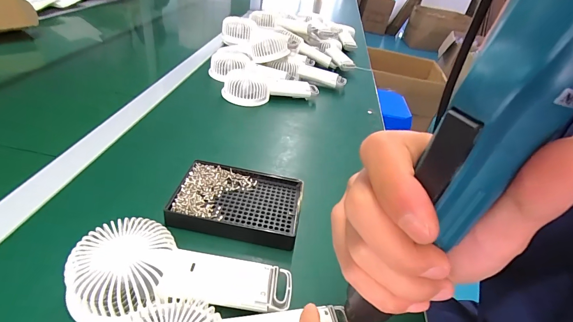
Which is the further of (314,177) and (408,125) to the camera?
(408,125)

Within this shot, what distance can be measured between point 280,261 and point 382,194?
208 mm

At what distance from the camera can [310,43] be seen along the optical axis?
29.82 inches

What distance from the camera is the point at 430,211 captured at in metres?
0.113

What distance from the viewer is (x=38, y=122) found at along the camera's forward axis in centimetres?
67.2

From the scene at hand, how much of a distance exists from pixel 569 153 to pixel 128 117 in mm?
513

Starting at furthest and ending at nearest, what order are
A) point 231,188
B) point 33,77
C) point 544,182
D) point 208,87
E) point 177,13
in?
point 177,13 → point 33,77 → point 208,87 → point 231,188 → point 544,182

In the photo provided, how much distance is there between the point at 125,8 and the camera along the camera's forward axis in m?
0.944

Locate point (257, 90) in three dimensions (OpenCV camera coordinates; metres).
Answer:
(-0.052, -0.130, 0.543)

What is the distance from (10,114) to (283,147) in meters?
0.613

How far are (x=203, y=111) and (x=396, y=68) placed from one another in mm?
1611

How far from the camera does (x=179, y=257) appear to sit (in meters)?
0.251

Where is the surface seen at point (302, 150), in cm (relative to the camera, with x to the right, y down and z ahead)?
(2.5, -1.7, 45.7)

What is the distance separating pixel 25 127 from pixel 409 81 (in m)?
1.646

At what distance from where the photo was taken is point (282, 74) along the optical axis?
614 millimetres

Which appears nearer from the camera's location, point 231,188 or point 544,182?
point 544,182

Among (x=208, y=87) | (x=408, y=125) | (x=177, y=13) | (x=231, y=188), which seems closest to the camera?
(x=231, y=188)

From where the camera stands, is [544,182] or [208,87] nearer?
[544,182]

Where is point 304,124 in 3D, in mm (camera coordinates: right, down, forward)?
(32, -64, 526)

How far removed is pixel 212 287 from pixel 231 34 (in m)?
0.581

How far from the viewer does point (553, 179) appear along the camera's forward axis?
0.319ft

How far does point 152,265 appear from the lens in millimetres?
241

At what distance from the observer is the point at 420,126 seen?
1.811 metres
